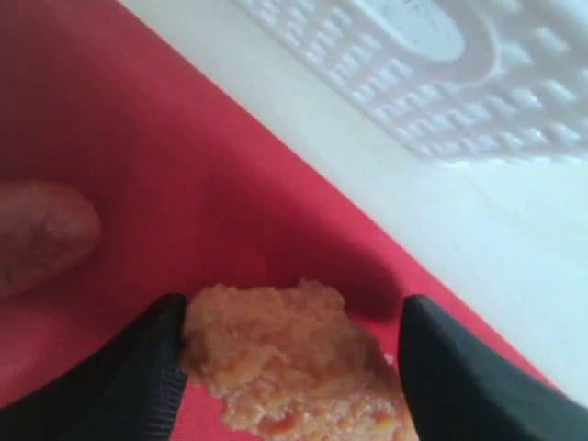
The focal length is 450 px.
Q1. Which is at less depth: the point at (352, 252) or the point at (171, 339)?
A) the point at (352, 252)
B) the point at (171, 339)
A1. B) the point at (171, 339)

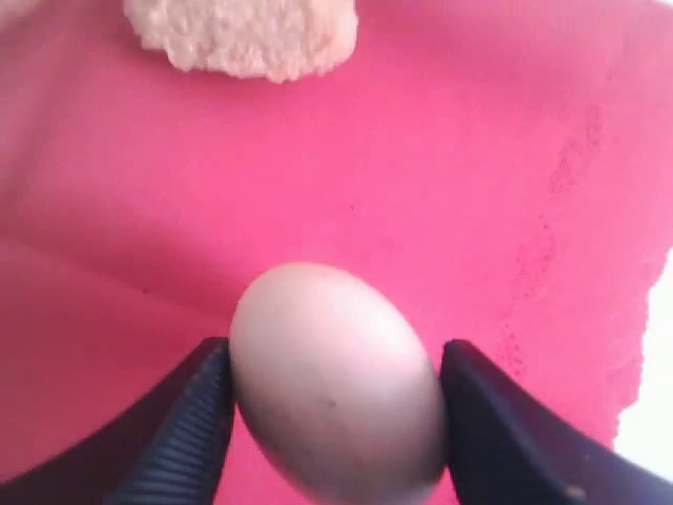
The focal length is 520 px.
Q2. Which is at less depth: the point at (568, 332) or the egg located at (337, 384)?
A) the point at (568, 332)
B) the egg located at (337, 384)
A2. B) the egg located at (337, 384)

